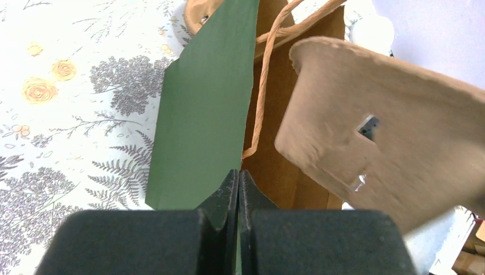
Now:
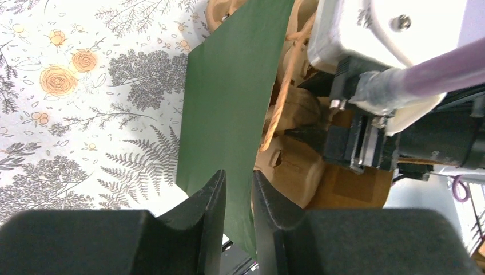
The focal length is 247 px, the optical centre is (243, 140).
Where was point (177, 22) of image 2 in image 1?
[156, 26]
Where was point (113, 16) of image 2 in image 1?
[91, 24]
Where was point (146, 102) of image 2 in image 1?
[130, 107]
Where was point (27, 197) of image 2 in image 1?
[11, 213]
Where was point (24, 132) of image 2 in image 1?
[5, 145]
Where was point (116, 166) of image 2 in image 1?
[104, 174]
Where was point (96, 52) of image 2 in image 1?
[76, 61]
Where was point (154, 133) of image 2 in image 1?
[140, 138]
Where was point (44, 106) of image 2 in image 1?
[25, 118]
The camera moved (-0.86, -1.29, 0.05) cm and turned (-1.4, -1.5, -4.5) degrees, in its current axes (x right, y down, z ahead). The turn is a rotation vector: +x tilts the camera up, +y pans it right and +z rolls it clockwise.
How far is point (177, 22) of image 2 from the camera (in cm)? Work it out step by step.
Same point in image 1: (156, 26)
Lens distortion: small
Without the rotation = (156, 26) rotated by (1.4, 1.5, 4.5) degrees = (172, 13)
Disparity in y = 13 - 22 = -9 px, too small to triangulate
Depth ~ 38.2 cm
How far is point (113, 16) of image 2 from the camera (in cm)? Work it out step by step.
Same point in image 1: (91, 24)
Lens distortion: small
Without the rotation = (91, 24) rotated by (1.4, 1.5, 4.5) degrees = (108, 7)
Disparity in y = 7 - 16 = -9 px, too small to triangulate
Depth ~ 34.3 cm
